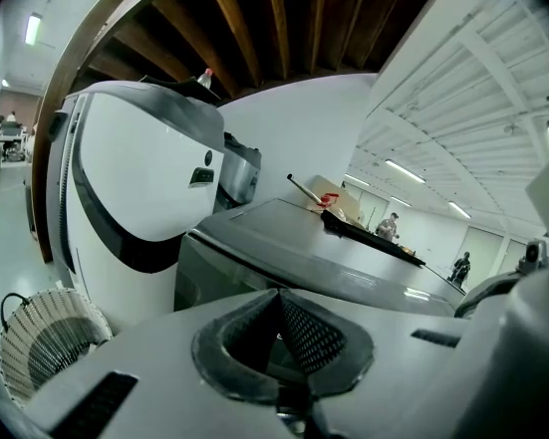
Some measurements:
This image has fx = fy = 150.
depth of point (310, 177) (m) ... 1.45
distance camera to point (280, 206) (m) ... 0.45
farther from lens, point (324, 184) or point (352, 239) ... point (324, 184)
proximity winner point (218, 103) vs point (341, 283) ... point (341, 283)
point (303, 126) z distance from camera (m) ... 1.30
